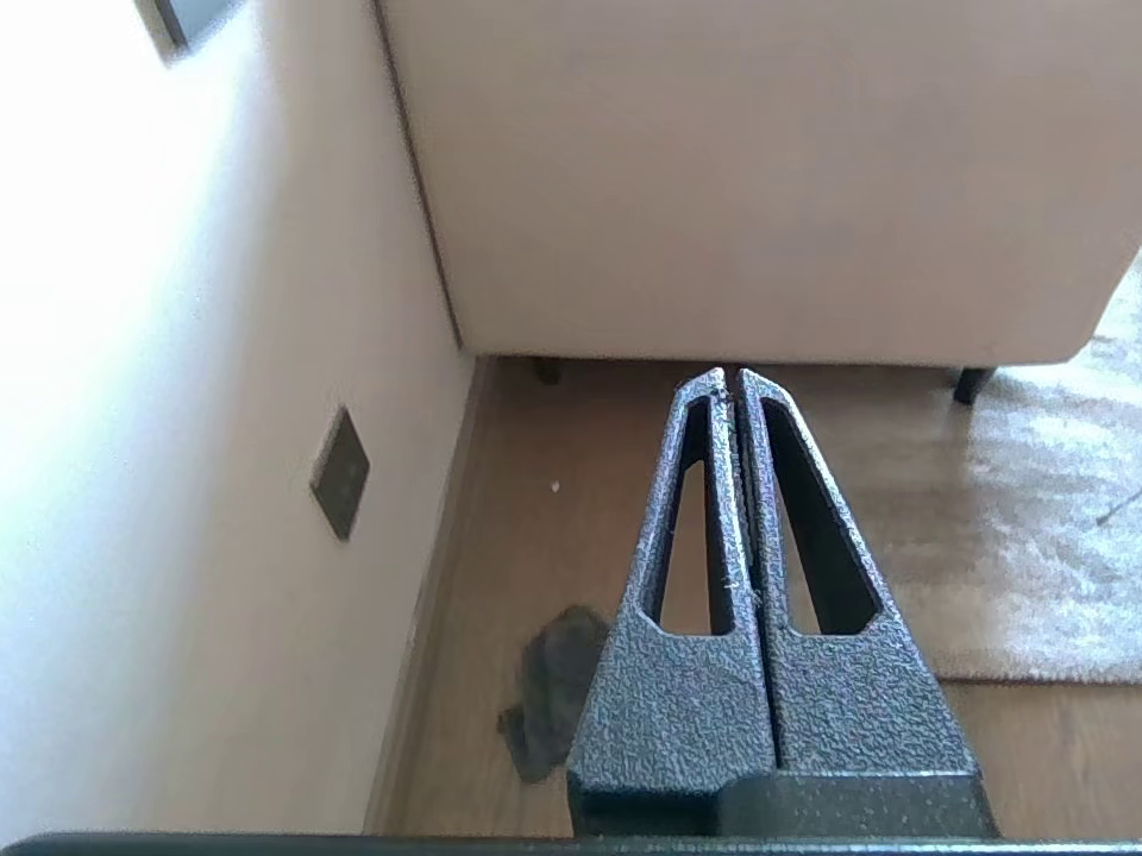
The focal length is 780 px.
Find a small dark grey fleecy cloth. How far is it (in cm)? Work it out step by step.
Pixel: (560, 655)
Endpoints: (519, 775), (578, 605)
Span in the image = sqrt((578 - 519)^2 + (775 - 605)^2) = 180 px
Physical span ≈ 20.5 cm
Distance = focal length * physical span / span in the image = 780 * 20.5 / 180 = 88.8 cm
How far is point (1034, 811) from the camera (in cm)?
83.1
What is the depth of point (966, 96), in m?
0.764
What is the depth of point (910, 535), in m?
1.041
